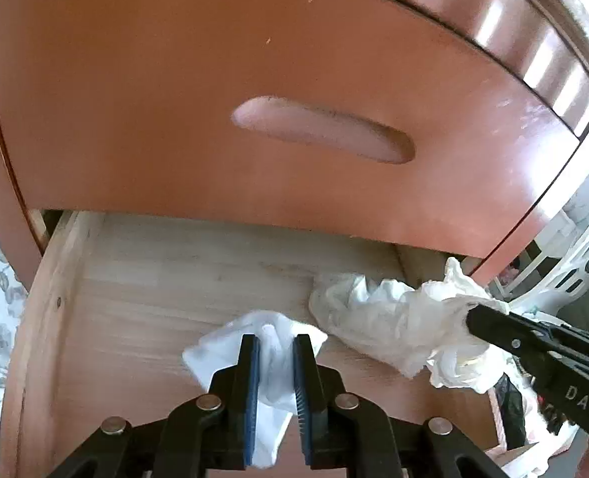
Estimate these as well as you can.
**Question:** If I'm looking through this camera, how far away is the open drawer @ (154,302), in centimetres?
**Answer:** About 23.9 centimetres.

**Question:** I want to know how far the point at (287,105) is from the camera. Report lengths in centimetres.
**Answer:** Approximately 13.8 centimetres.

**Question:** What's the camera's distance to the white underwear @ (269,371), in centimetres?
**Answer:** The camera is 11.2 centimetres from the white underwear @ (269,371).

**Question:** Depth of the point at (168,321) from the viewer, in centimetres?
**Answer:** That's 23.3 centimetres.

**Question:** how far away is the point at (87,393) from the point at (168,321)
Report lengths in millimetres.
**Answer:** Around 92 millimetres, point to point.

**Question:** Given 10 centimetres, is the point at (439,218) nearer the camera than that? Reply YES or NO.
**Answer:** NO

